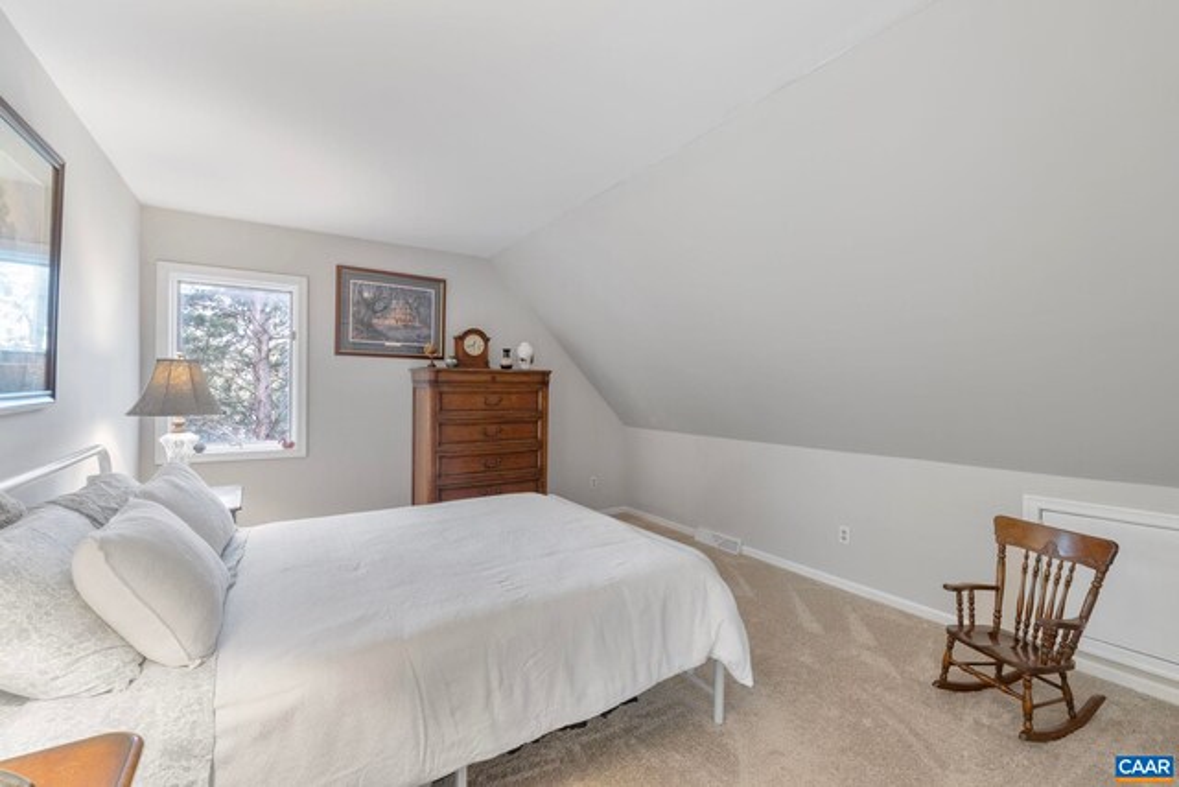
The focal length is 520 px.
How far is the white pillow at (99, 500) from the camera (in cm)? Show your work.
Edges: (50, 502), (138, 483)
True span ≈ 29.7 cm
Apparent span = √((138 - 50)² + (502 - 483)²) = 90 px
Depth = focal length · true span / apparent span = 520 · 29.7 / 90 = 171.6 cm
